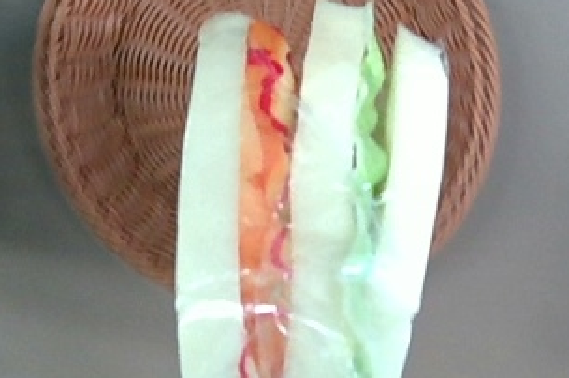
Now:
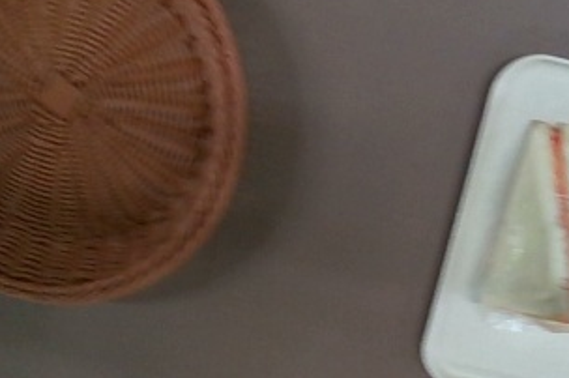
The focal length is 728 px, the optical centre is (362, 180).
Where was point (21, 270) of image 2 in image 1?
hidden
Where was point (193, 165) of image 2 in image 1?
hidden
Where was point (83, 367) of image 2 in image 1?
hidden
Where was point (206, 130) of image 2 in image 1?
hidden
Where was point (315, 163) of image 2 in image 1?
[533, 170]
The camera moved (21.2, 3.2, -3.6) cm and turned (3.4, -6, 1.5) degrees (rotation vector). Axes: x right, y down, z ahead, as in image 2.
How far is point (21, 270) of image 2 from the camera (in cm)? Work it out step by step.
Same point in image 1: hidden, so can't triangulate
Depth ~ 54.1 cm
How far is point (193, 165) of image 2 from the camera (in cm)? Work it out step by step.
Same point in image 1: hidden, so can't triangulate
Depth ~ 54.0 cm
